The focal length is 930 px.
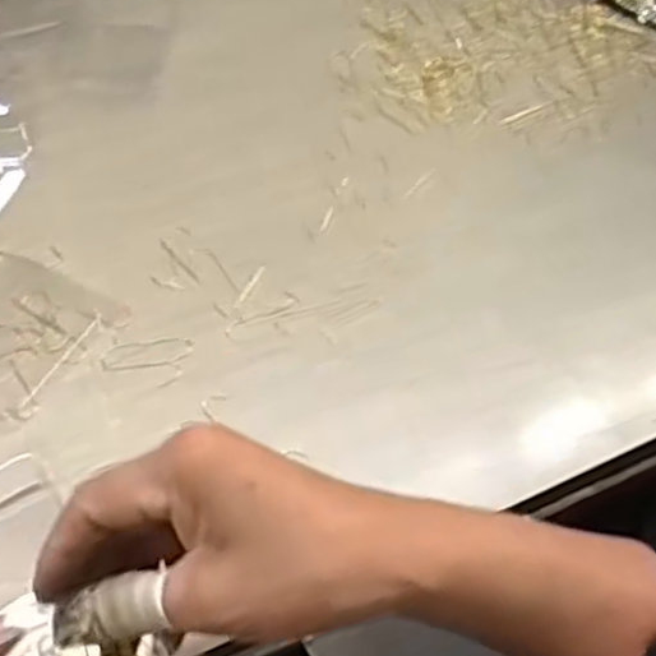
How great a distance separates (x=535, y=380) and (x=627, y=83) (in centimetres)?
24.4

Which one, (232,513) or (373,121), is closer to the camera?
(232,513)

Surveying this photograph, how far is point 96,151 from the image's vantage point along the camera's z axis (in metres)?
0.573

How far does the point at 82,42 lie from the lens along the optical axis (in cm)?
62.4

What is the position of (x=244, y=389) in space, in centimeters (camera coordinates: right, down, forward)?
(-4.2, 3.1, 47.5)

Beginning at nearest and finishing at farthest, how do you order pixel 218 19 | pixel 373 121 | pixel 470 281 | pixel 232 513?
pixel 232 513 < pixel 470 281 < pixel 373 121 < pixel 218 19

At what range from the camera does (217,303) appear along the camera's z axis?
1.667 ft

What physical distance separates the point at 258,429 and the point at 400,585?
0.570ft

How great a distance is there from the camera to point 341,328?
1.630ft

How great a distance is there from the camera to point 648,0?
2.085 feet

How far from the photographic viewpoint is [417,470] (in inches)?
17.78

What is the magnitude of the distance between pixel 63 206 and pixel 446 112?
24.2cm

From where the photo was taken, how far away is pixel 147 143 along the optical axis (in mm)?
581

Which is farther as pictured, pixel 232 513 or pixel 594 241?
pixel 594 241

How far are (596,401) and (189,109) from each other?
1.043ft

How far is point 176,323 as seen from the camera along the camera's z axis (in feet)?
1.642

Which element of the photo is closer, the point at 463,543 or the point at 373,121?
the point at 463,543

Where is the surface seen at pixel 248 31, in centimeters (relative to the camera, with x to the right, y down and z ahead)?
(-5.5, -20.5, 63.9)

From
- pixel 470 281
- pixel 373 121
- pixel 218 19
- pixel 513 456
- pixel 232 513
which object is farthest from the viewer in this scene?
pixel 218 19

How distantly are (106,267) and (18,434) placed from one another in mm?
108

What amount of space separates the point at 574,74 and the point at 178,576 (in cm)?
44.5

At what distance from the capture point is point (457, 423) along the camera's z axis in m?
0.465

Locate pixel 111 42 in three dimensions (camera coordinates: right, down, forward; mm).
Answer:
(-145, -192, 627)
